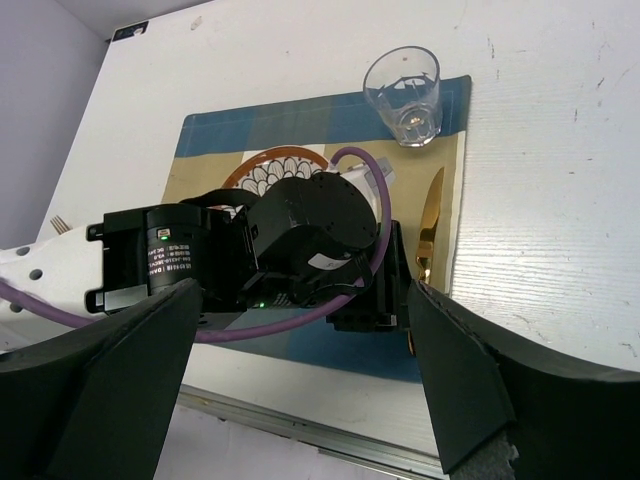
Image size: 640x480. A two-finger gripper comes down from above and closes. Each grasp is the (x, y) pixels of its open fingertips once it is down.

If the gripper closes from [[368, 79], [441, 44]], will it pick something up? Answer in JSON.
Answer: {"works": false, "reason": "slips"}

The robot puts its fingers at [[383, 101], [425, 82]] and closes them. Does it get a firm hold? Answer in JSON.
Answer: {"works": false, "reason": "too_narrow"}

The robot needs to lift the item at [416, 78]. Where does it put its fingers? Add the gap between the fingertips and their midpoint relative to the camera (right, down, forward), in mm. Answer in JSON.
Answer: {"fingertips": [[367, 110], [442, 73]], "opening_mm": 90, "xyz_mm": [95, -174, 443]}

